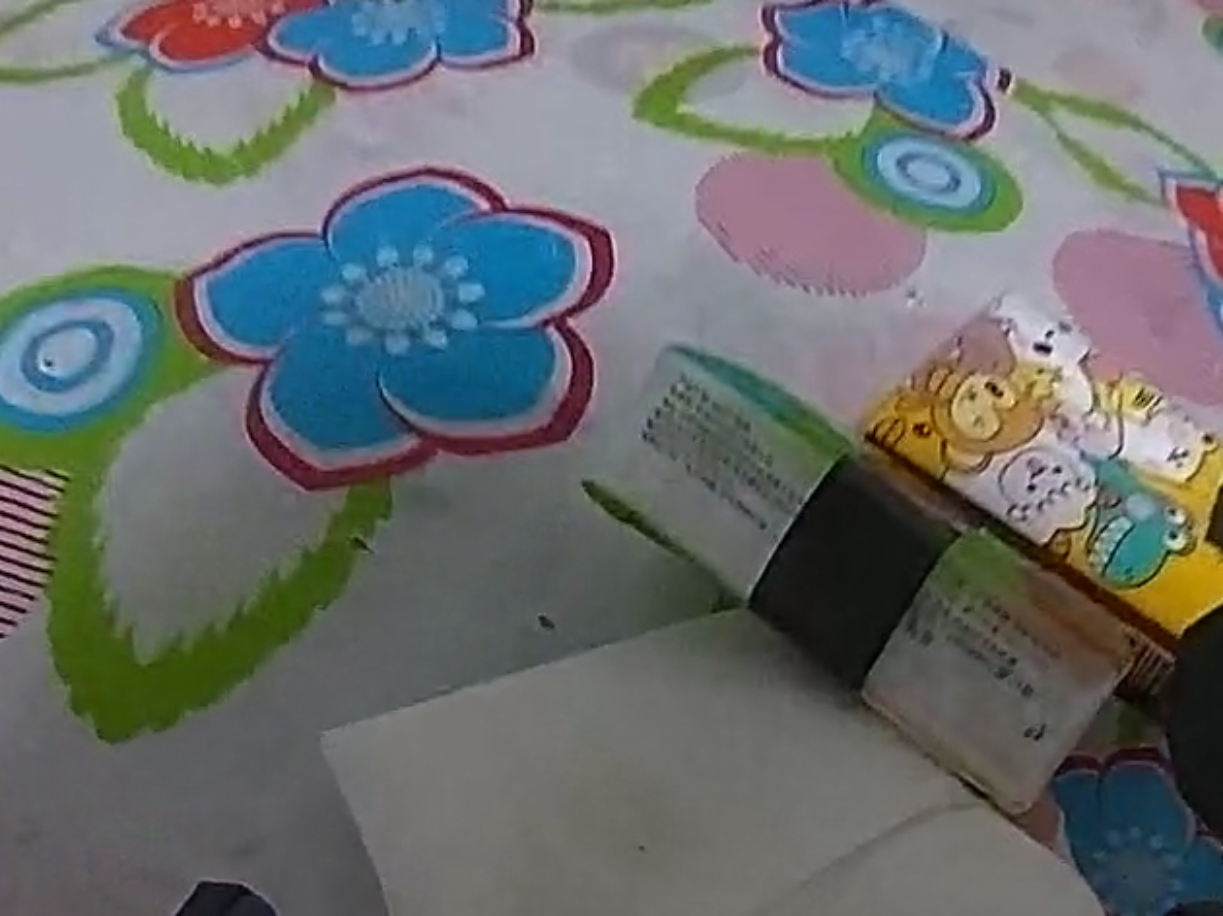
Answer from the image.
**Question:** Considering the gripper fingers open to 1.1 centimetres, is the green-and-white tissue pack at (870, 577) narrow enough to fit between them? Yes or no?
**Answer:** No

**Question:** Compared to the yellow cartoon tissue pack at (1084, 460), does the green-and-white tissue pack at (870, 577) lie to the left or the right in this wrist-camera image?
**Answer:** Left

